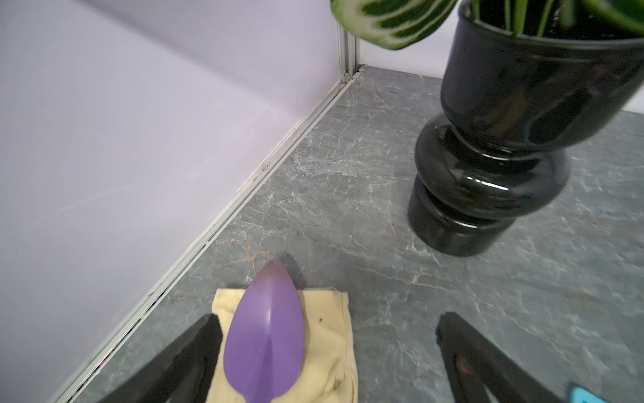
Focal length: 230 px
To be level with the cloth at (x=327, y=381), the gripper must still advance 3.5 cm.
Lining the jaws up with the cloth requires a translation of 0.4 cm right and 11.2 cm down.
